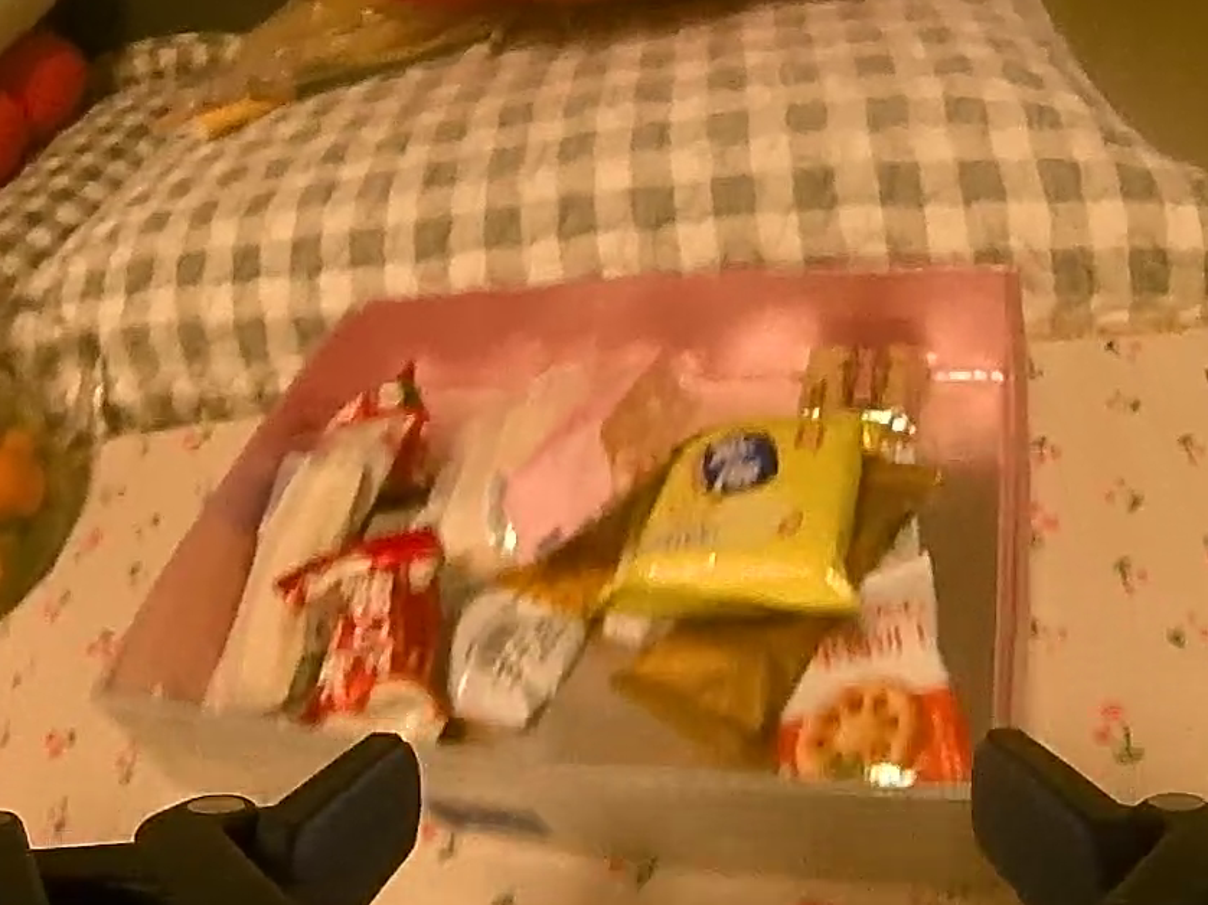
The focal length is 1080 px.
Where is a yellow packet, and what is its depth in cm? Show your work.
Pixel: (754, 506)
Endpoints: (648, 516), (854, 514)
Size in the image = √((854 − 648)² + (516 − 514)²) = 206 px
True size ≈ 5.3 cm
Distance from the camera = focal length × true size / size in the image = 1080 × 5.3 / 206 = 27.8 cm
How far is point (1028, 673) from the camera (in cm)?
28.0
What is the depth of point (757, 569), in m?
0.252
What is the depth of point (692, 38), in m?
0.480
